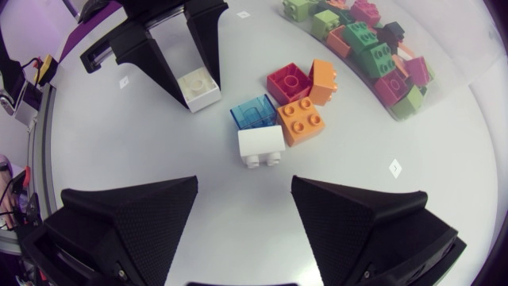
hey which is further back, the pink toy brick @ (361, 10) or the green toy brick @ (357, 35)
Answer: the green toy brick
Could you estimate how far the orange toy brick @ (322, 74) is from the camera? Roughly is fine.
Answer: 6 in
